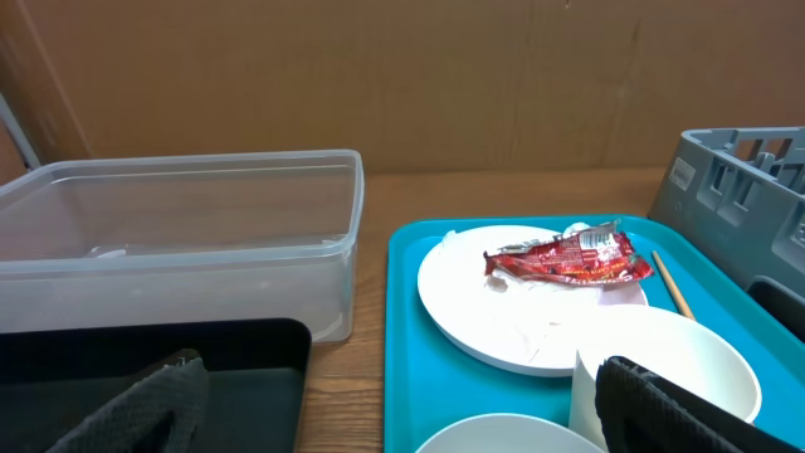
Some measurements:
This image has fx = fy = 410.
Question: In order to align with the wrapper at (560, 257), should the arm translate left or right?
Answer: Right, I think.

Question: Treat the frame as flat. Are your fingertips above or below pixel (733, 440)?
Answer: The fingertips appear above pixel (733, 440) in the frame.

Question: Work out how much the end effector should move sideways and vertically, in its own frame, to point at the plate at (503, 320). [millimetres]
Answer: It's 82 millimetres right and 143 millimetres down.

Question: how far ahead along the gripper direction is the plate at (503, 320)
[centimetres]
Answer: Roughly 19.7 centimetres.

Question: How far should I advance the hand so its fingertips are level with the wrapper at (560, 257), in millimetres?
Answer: Close to 229 millimetres.

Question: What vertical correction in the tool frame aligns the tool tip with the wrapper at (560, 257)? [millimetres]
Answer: Move 102 millimetres down.

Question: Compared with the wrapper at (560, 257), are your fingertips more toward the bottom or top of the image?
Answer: The fingertips are closer to the bottom edge than the wrapper at (560, 257).

